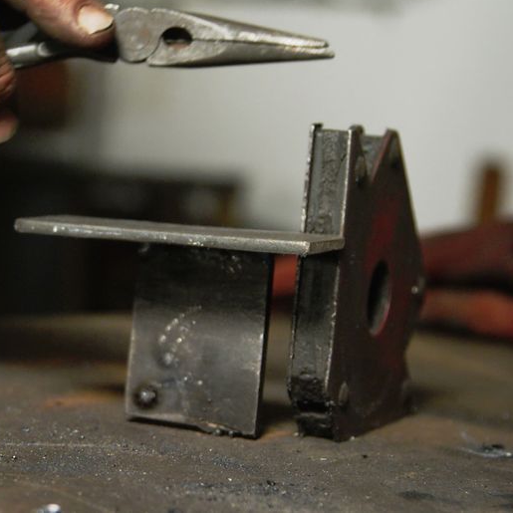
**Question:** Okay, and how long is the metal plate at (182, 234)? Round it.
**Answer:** 10 cm

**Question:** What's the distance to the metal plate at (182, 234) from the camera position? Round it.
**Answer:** 51 cm

